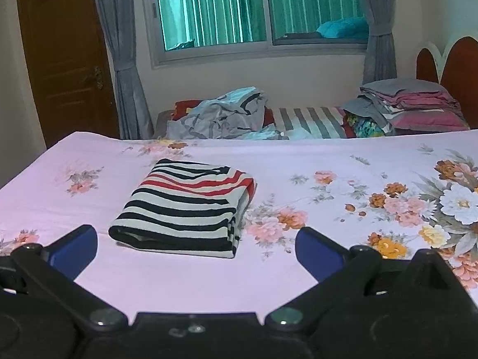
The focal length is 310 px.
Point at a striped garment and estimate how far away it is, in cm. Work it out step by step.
Location: (187, 208)
Edges: (129, 201), (241, 215)
Size in the image = sqrt((241 - 129)**2 + (215 - 201)**2) = 113 px
Real size ~ 21.5 cm
Distance from the camera = focal length * real size / size in the image = 310 * 21.5 / 113 = 59.0 cm
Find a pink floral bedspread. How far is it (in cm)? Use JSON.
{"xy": [454, 193], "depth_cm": 50.5}
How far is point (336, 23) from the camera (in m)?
2.05
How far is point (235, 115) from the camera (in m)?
1.74
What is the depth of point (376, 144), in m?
0.77
